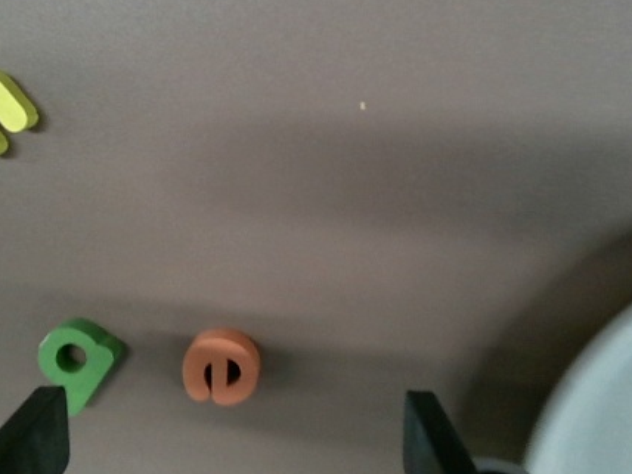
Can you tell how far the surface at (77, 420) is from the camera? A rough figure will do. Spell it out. twenty-one centimetres
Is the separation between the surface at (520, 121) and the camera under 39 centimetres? yes
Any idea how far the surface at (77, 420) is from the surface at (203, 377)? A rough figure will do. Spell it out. six centimetres
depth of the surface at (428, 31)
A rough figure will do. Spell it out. sixteen centimetres
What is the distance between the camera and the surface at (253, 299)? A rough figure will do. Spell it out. nineteen centimetres
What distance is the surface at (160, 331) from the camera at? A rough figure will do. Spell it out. twenty centimetres
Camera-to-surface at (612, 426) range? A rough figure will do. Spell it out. twenty centimetres
